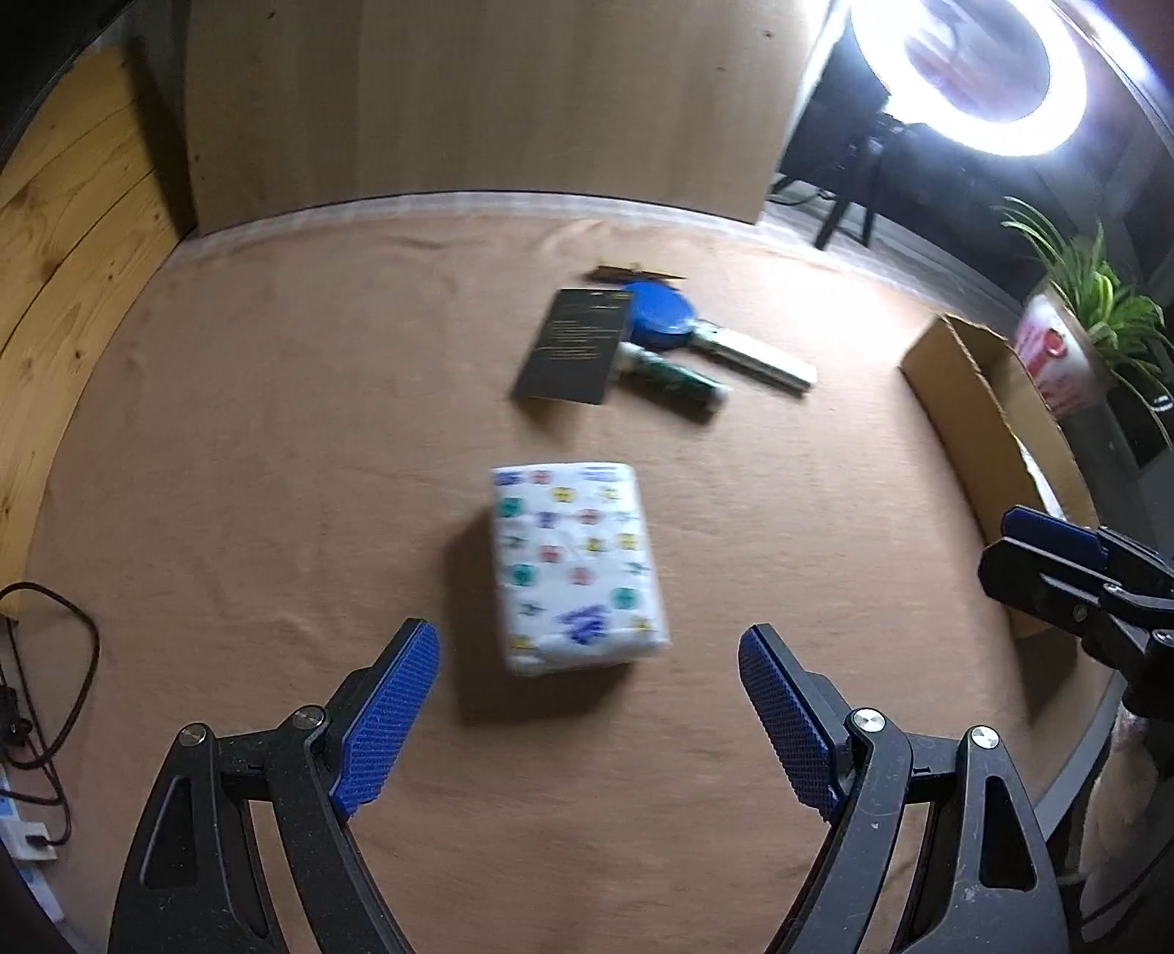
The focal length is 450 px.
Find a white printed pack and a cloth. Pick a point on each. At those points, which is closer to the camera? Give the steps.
White printed pack: pixel (580, 566), depth ≈ 15.3 cm
Cloth: pixel (294, 441), depth ≈ 18.3 cm
Compare the depths: 15.3 < 18.3
Closer to the camera: white printed pack
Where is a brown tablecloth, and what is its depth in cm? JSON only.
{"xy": [257, 456], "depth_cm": 17.5}
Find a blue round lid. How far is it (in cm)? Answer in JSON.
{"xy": [661, 312], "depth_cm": 24.9}
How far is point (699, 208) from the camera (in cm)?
36.4
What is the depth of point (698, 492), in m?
0.211
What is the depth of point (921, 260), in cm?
51.8
